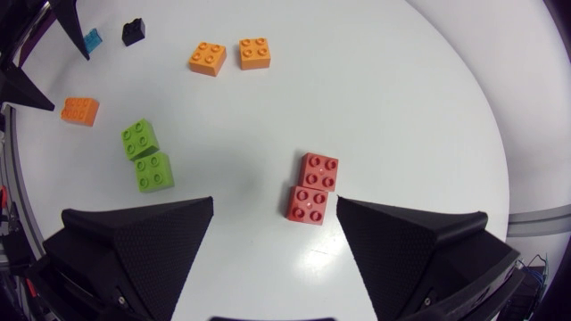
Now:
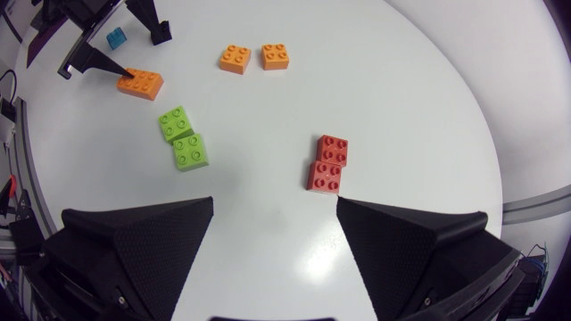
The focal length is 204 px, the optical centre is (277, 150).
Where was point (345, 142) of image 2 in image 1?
[335, 161]
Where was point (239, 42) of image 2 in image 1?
[214, 39]
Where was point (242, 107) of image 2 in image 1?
[212, 117]
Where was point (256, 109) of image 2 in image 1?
[228, 119]
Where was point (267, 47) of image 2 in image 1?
[244, 43]
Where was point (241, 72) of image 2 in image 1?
[214, 74]
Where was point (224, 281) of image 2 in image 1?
[196, 307]
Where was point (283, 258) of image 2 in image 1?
[257, 289]
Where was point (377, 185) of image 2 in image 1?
hidden
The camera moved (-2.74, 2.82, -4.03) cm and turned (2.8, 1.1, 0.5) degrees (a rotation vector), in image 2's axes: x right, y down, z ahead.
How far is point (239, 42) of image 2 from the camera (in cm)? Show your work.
Same point in image 1: (214, 39)
Lens distortion: too large to triangulate
Estimated depth: about 26.5 cm
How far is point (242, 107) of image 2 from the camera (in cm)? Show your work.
Same point in image 1: (212, 117)
Lens distortion: small
Without the rotation = (212, 117) rotated by (-2.8, -1.1, -0.5) degrees = (208, 128)
Disparity in x = 208 - 242 = -34 px
Pixels from centre = 208 - 277 = -69 px
Depth = (focal length * move right - pixels from centre * move ahead) / disparity = (204 * (-2.74) - (-69) * (-4.03)) / (-34) = (-558.96 - 278.07) / (-34) = -837.03 / (-34) = 24.6 cm
